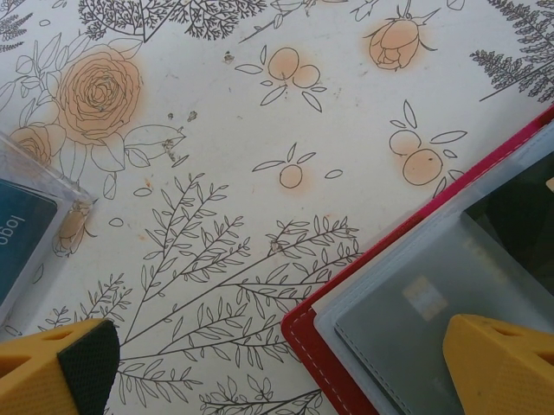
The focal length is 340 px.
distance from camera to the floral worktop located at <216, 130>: 5 in.
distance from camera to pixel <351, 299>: 4 in.
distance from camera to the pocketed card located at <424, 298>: 4 in.
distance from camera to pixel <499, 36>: 4 in.
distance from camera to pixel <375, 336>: 4 in.
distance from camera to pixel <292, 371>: 4 in.
